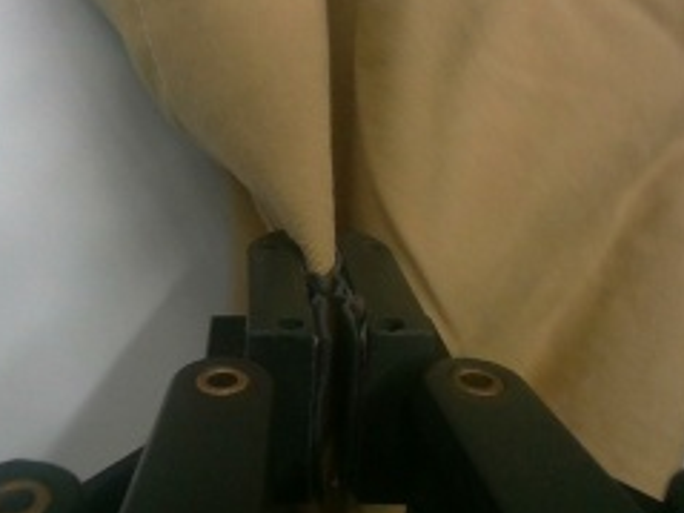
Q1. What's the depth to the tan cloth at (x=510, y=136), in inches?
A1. 6.1 in

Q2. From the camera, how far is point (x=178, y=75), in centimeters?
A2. 10.7 cm

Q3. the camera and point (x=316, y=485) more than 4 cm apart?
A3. Yes

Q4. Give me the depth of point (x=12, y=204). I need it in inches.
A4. 5.0 in

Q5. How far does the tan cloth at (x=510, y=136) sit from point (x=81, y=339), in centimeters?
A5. 10.9 cm

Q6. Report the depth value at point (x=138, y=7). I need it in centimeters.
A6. 11.1 cm

